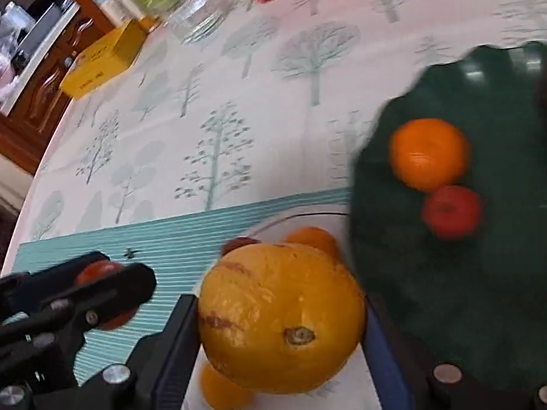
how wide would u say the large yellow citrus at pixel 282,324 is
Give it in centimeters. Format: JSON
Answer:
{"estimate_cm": 5.1}
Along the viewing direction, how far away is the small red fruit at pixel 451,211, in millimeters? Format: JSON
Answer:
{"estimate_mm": 184}
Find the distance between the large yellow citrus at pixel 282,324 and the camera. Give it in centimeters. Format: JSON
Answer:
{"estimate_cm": 9.6}
